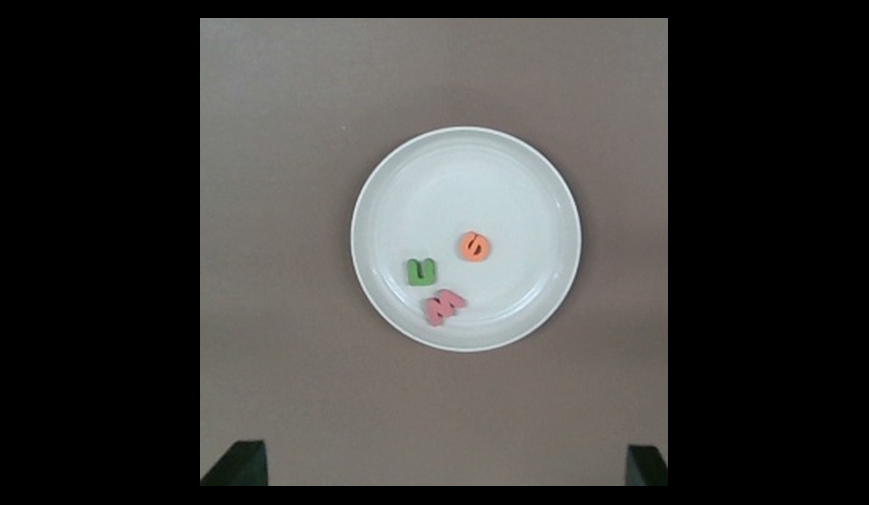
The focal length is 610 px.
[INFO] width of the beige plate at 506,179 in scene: 20.0 cm
